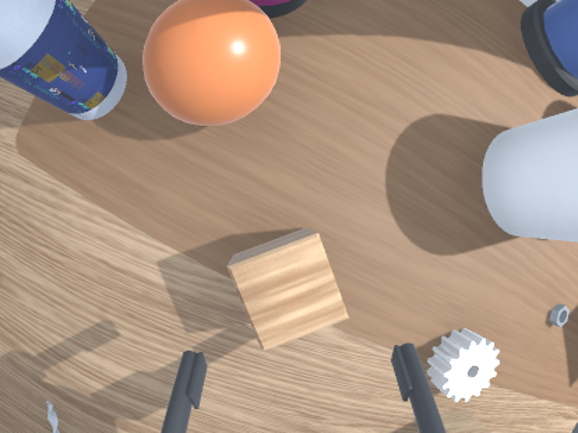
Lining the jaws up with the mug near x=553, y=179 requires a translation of 130 millimeters right and 62 millimeters up.
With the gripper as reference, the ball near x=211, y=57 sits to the left.
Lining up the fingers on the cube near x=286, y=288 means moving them 4 millimeters left and 15 millimeters up.
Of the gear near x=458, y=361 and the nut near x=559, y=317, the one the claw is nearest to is the gear.
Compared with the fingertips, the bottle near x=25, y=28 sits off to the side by 96 millimeters left.
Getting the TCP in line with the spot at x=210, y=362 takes 51 millimeters left and 52 millimeters down.
